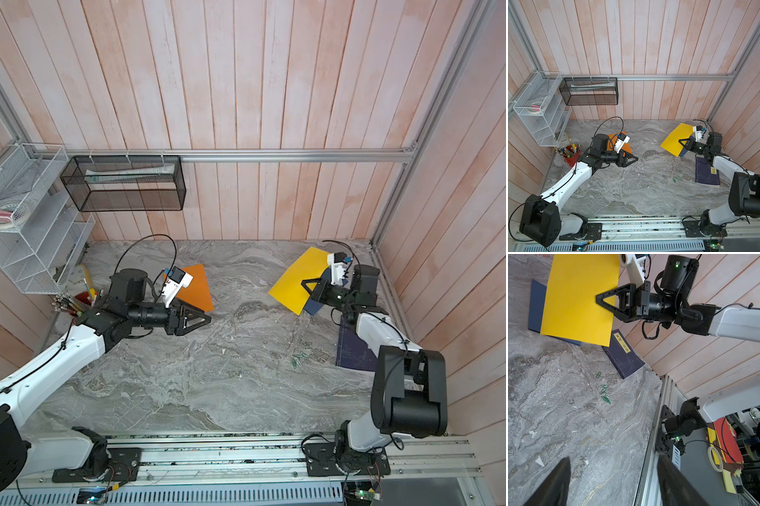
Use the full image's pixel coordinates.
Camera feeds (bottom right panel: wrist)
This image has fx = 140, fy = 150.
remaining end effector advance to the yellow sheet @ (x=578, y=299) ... 280 mm.
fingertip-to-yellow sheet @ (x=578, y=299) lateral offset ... Left: 76 mm.
